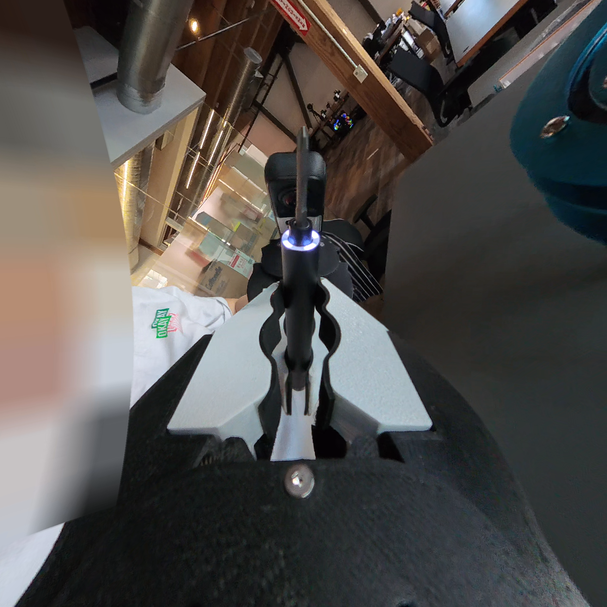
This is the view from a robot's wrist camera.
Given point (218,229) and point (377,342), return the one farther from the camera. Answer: Of the pair point (218,229) and point (377,342), the one farther out is point (218,229).
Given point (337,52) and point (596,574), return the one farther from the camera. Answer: Of the pair point (337,52) and point (596,574), the one farther out is point (337,52).
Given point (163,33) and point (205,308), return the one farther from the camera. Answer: Of the pair point (163,33) and point (205,308), the one farther out is point (163,33).
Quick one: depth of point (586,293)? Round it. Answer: The z-distance from the camera to point (586,293) is 11 centimetres.
